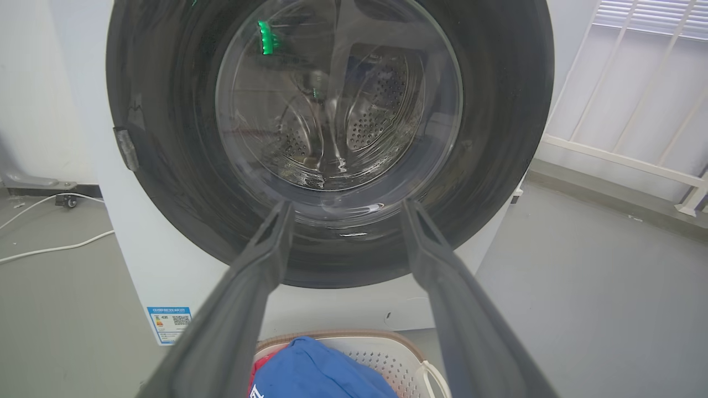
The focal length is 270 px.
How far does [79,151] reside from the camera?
834 mm

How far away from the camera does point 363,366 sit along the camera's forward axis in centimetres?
45.9

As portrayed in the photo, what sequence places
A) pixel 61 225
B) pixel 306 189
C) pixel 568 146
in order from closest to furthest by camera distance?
1. pixel 306 189
2. pixel 61 225
3. pixel 568 146

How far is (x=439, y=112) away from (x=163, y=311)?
545 millimetres

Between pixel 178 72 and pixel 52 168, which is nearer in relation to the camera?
pixel 178 72

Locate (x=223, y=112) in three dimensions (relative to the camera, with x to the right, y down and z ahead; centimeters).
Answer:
(-15.4, -9.4, 32.5)

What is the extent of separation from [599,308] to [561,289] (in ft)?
0.346

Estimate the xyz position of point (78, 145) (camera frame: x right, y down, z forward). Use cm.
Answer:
(-86.2, -14.5, 82.4)

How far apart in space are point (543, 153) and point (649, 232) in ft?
2.229

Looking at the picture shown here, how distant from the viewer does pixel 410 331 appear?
24.64 inches

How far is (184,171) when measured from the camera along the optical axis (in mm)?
315

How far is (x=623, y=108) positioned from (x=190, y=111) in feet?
6.355

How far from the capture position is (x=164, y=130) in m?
0.291

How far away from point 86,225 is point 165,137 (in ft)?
2.648

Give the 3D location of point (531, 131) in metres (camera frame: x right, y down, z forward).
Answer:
(0.220, -0.073, 0.327)

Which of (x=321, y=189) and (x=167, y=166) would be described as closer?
(x=167, y=166)

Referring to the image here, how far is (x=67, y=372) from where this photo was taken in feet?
1.510

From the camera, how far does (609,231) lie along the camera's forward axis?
1.122 metres

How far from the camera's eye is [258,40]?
301mm

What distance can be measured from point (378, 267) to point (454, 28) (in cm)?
32.0

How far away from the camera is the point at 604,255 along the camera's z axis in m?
0.970

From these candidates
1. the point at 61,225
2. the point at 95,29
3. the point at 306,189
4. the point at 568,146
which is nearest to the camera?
the point at 95,29

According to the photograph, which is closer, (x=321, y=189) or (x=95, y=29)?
(x=95, y=29)
